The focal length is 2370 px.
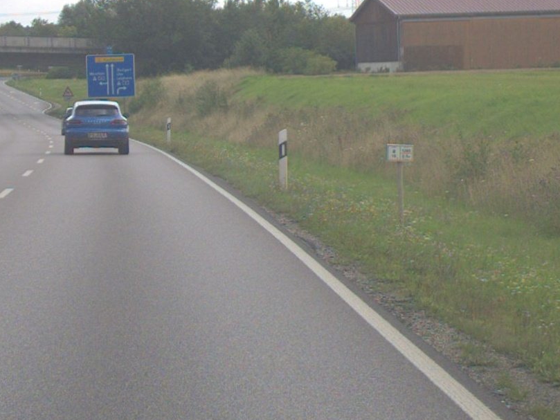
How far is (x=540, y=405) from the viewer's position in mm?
12062

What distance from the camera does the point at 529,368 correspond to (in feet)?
44.9

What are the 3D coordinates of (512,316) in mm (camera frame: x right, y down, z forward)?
(1558, 706, 16041)

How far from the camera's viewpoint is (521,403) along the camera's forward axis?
12.1 meters

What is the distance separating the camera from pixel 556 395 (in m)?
12.5

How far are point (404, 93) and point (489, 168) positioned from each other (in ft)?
115

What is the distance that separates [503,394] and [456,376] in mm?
662

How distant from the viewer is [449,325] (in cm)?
1638

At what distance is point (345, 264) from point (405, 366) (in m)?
8.22

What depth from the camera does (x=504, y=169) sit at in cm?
3861

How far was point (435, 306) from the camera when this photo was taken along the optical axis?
1730cm

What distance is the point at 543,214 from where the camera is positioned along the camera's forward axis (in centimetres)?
3204

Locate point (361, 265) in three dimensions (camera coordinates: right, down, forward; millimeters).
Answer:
(753, 504, 21990)

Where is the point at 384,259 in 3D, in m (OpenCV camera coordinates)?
(0.97, 0.46, 22.35)

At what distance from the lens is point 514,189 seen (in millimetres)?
34979
